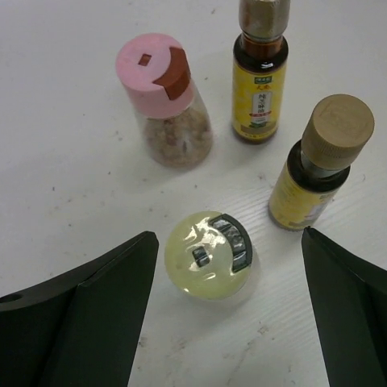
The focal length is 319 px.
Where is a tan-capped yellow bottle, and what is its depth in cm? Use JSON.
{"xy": [318, 165], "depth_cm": 15.6}
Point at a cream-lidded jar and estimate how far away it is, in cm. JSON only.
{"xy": [207, 257], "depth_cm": 16.6}
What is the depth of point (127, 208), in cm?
28.5
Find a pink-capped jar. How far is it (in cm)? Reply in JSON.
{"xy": [162, 101], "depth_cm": 20.9}
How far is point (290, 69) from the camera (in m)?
0.33
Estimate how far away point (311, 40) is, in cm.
34.1
